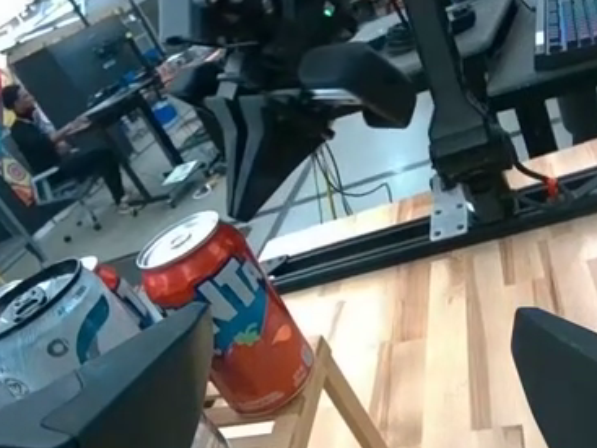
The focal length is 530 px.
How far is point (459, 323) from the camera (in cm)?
56.7
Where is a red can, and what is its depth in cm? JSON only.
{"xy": [197, 263], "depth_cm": 28.5}
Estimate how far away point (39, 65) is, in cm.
413.8
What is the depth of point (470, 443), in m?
0.442
